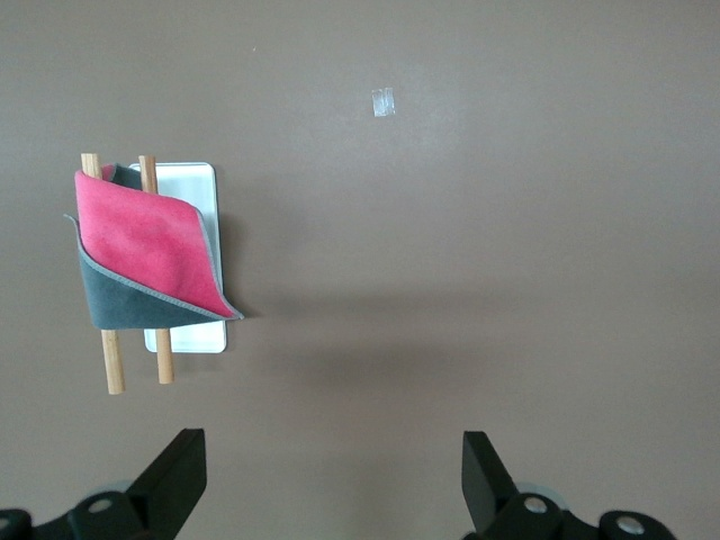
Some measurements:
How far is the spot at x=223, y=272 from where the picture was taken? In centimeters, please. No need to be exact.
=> 55
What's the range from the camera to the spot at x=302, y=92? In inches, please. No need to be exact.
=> 20
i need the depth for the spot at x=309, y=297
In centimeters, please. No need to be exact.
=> 55
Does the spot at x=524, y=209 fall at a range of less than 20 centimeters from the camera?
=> No
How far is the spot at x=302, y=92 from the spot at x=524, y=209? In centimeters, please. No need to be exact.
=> 30
